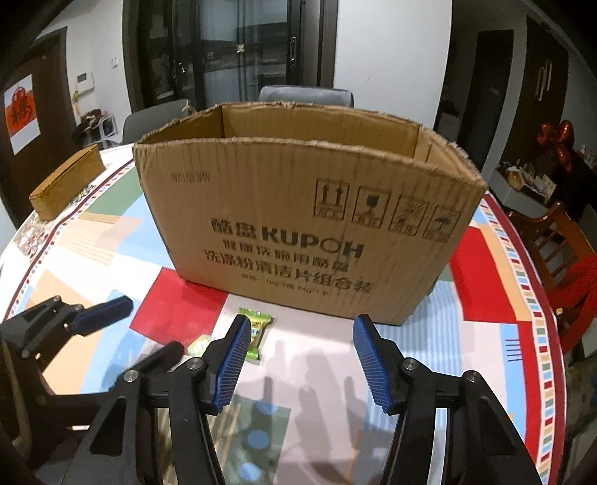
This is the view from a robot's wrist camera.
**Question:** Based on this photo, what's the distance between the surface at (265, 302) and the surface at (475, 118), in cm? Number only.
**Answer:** 337.5

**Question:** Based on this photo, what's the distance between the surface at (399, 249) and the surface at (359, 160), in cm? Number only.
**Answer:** 6.0

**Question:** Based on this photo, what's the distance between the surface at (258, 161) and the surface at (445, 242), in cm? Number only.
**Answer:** 11.5

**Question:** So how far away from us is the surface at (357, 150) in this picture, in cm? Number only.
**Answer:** 9.6

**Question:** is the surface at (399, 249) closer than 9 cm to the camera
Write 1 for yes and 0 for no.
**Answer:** 0

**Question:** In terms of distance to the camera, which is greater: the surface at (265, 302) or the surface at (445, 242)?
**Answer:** surface at (265, 302)

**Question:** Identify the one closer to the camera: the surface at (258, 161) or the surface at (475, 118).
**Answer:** surface at (258, 161)

